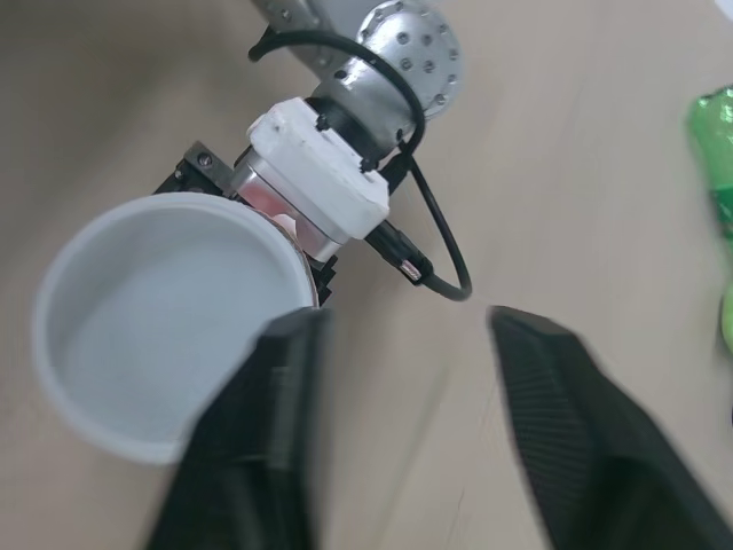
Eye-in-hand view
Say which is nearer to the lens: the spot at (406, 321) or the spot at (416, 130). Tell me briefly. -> The closer one is the spot at (416, 130).
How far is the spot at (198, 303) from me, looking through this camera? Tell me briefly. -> 0.114 m, roughly.
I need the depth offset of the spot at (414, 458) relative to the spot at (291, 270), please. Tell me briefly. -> It's 0.204 m farther away.
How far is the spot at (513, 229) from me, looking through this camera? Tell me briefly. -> I'd say 0.370 m.
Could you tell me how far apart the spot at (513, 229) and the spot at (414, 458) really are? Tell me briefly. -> It's about 0.197 m.
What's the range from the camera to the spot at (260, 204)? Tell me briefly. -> 0.134 m, roughly.
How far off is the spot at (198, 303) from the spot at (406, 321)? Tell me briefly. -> ~0.219 m
